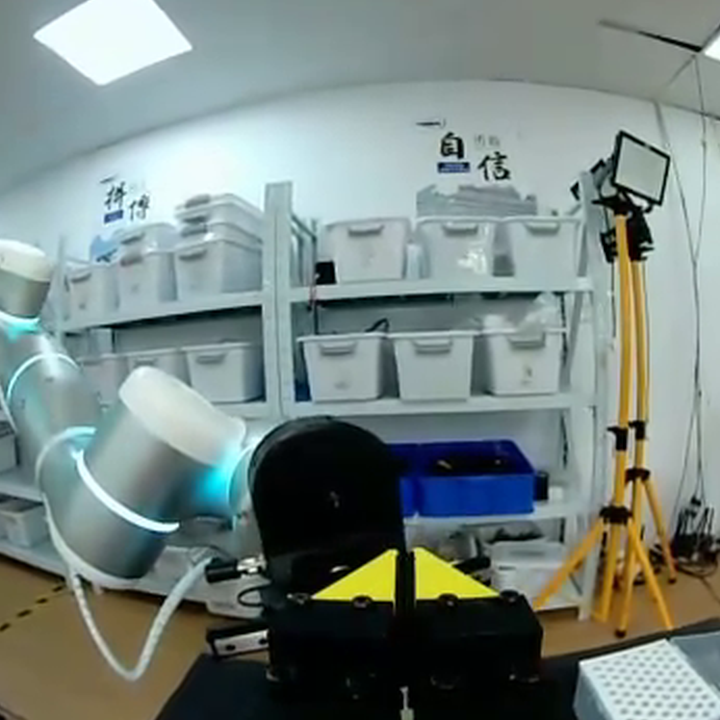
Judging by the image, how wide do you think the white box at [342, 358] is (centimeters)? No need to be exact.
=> 26
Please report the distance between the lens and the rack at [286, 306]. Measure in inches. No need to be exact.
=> 60
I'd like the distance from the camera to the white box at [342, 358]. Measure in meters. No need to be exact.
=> 1.48
